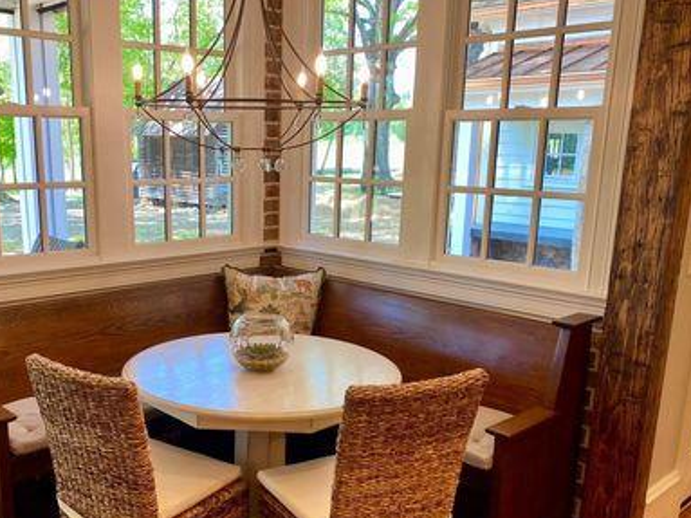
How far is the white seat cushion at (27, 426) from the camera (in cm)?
268.0
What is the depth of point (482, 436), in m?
2.568
